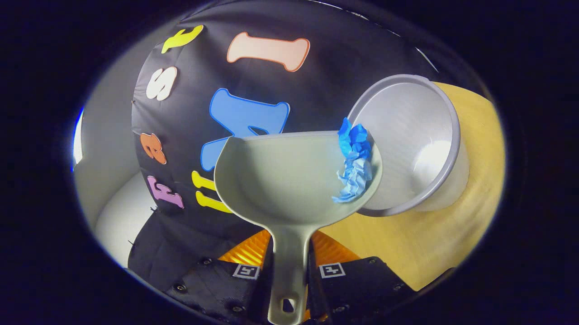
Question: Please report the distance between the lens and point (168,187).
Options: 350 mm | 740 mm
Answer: 740 mm

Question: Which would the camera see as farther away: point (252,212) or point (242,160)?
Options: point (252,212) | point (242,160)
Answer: point (242,160)

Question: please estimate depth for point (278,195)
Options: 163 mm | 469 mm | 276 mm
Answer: 163 mm

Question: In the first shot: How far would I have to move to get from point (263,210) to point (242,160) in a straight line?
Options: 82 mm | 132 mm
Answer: 82 mm

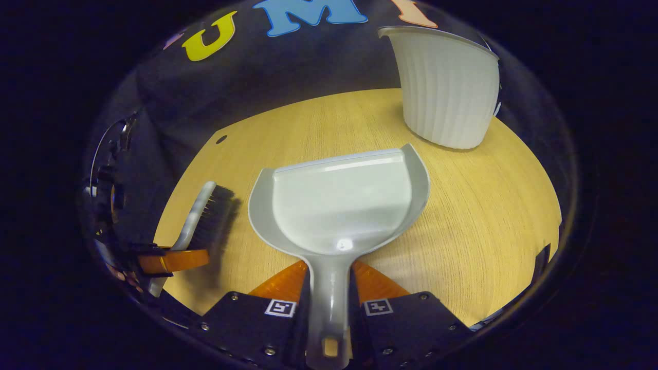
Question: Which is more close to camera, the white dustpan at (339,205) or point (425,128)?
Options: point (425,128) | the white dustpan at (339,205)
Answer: the white dustpan at (339,205)

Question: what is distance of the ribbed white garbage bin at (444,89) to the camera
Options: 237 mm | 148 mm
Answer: 148 mm

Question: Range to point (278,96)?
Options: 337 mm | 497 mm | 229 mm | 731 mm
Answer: 497 mm

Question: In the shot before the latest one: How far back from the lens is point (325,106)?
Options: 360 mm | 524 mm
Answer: 524 mm

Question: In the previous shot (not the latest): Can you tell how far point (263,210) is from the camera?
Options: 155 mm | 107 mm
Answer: 155 mm

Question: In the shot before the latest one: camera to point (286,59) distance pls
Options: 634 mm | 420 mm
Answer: 420 mm

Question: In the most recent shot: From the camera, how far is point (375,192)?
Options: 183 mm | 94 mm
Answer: 183 mm

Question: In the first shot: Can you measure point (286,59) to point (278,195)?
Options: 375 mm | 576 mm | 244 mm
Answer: 576 mm

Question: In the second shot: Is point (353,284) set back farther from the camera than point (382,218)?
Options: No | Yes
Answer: No

